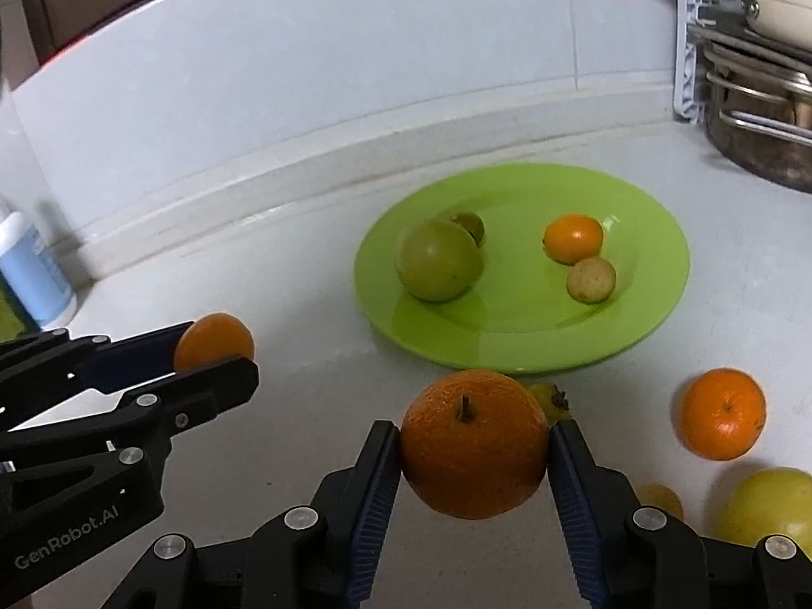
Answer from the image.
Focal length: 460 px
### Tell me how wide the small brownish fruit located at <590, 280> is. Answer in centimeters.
2.9 cm

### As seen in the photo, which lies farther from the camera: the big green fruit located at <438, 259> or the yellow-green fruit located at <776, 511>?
the big green fruit

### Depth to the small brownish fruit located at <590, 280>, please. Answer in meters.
0.251 m

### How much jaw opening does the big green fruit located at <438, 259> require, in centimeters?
4.9 cm

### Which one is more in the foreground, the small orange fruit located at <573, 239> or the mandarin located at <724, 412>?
the mandarin

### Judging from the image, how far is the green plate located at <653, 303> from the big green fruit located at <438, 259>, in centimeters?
12.4 cm

